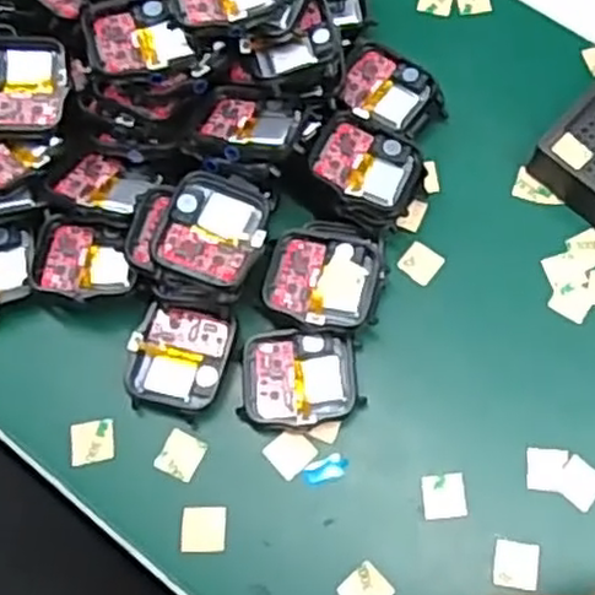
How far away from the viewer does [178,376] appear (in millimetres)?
331

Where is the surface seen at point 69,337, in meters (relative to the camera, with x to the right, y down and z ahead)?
(-0.092, 0.016, 0.350)

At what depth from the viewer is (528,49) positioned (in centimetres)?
37.8

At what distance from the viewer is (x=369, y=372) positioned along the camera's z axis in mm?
332

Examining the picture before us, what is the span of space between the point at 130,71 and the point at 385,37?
127mm

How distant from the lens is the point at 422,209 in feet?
1.149

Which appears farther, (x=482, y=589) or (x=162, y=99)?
(x=162, y=99)

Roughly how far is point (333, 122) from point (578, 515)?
0.597ft

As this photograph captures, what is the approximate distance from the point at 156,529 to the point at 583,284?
194mm

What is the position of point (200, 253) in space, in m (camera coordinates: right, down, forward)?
(-0.036, -0.017, 0.317)

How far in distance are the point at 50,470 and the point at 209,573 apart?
0.071 meters

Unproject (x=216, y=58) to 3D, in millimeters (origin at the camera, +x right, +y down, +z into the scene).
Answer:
(-33, -97, 333)

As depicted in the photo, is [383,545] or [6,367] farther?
[6,367]

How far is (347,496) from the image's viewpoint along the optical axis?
0.318m

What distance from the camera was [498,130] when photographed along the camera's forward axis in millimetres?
364

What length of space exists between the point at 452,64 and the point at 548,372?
15.1cm

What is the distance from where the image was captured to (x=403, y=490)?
0.316 meters

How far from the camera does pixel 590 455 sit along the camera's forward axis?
1.033 ft

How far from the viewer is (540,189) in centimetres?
35.2

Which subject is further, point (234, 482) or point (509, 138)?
point (509, 138)

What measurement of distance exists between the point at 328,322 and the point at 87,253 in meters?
0.102
